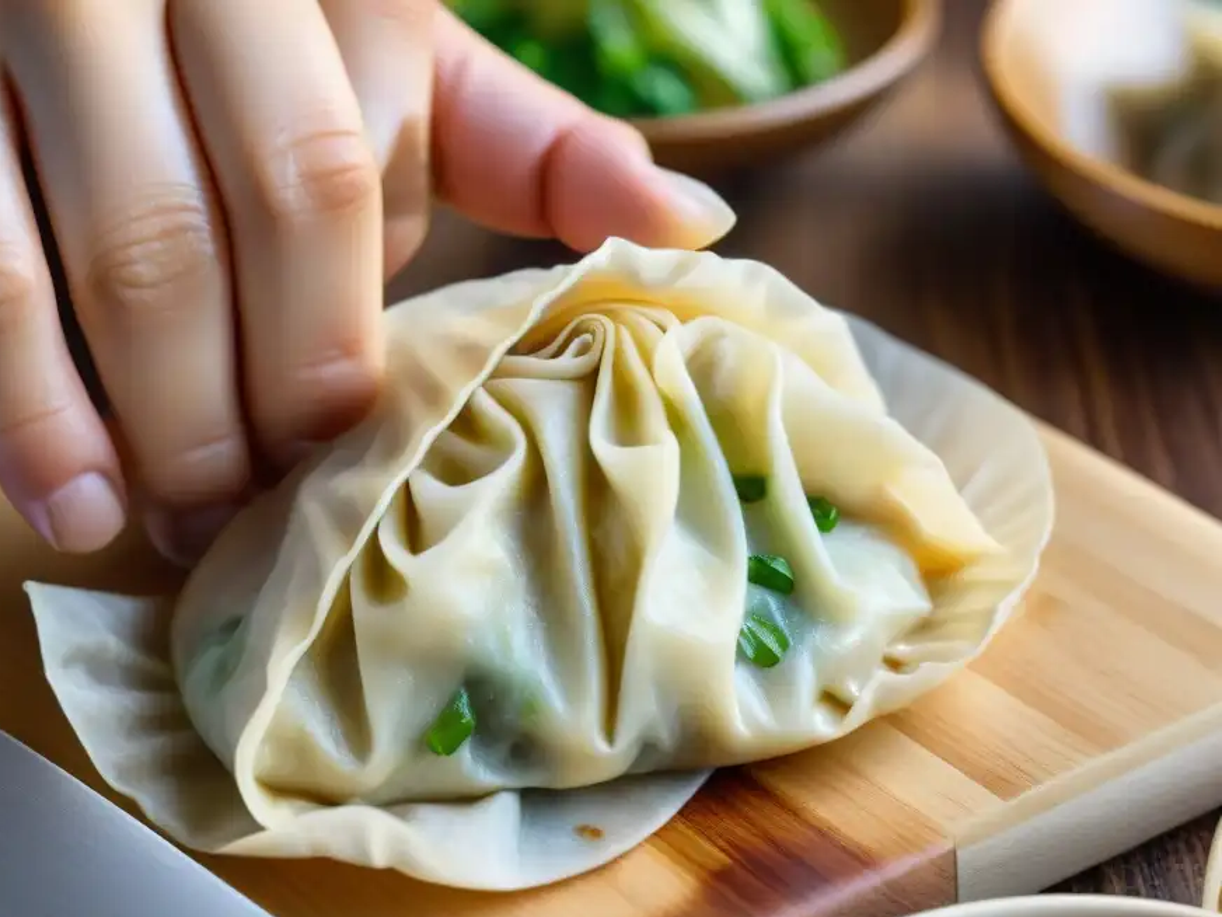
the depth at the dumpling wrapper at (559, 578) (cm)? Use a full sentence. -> Measured from the camera, the dumpling wrapper at (559, 578) is 29.2 cm away.
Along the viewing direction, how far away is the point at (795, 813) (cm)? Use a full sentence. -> From the viewpoint of this photo, the point at (795, 813) is 28.6 cm away.
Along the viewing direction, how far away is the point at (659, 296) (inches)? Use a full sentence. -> The distance from the camera to the point at (659, 296) is 12.0 in.
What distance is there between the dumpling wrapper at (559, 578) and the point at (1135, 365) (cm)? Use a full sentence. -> The distance from the dumpling wrapper at (559, 578) to the point at (1135, 365) is 12.8 cm.
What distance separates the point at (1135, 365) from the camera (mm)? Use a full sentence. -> The estimated depth of the point at (1135, 365) from the camera is 383 mm.
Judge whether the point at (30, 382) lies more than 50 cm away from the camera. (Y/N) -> N
